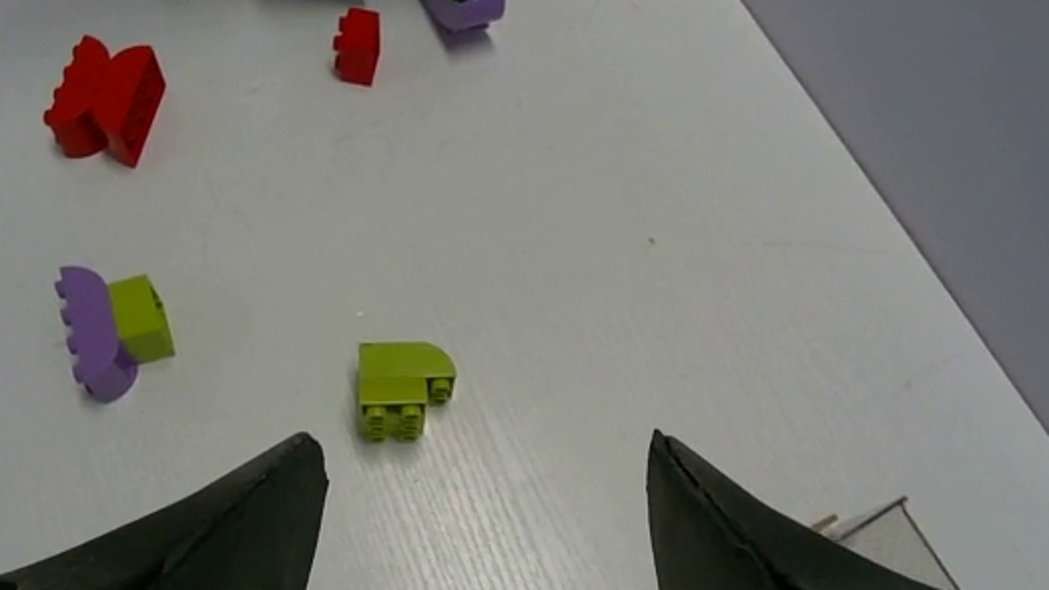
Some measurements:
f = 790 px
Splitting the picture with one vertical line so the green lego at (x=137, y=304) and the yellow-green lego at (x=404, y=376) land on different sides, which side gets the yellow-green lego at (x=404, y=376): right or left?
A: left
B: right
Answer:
B
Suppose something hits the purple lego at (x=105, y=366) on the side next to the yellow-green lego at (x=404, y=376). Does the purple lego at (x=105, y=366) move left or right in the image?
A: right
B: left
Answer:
B
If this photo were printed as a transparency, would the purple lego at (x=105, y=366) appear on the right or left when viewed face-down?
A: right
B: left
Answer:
A
